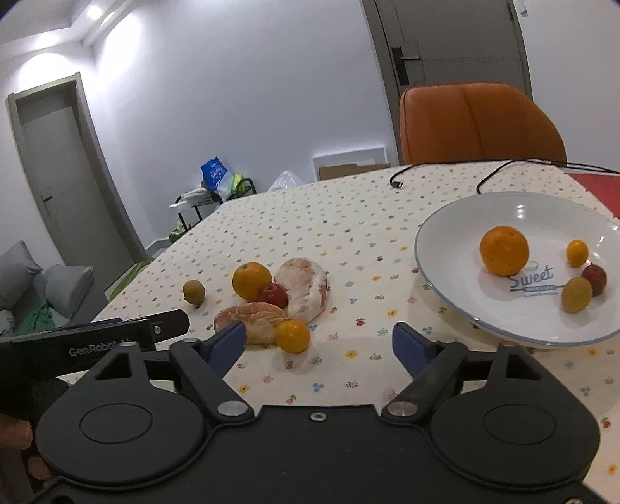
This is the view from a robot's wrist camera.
which one is shorter in length in real life, the small orange at pixel (504, 251) or the small yellow fruit at pixel (291, 333)?
the small yellow fruit

Quick one: in the image, is the small orange at pixel (504, 251) down or up from the small yellow fruit at pixel (291, 333)?
up

The small orange at pixel (504, 251) is where the small yellow fruit at pixel (291, 333) has to end up. Which way does it move, left or right?
right

To reach the small yellow fruit at pixel (291, 333), does the white plate at pixel (448, 237) need to go left or right, judging by the image?
left

